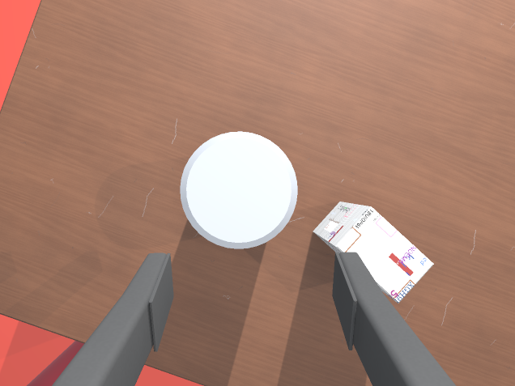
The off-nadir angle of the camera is 2 degrees.
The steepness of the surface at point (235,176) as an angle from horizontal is 0 degrees.
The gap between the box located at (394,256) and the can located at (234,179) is 4 cm.
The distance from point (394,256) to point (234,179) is 12 cm.
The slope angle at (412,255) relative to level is 0 degrees.
